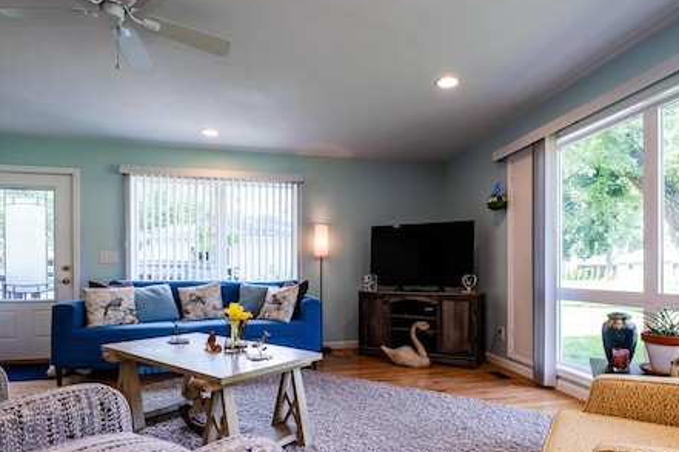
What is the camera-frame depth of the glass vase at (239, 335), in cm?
241.0
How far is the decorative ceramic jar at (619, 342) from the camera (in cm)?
196.6
